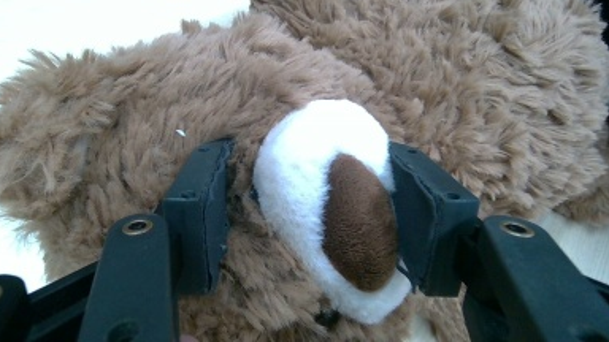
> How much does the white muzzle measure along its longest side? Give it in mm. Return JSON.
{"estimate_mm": 61}
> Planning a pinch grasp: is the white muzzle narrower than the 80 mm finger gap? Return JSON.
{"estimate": true}
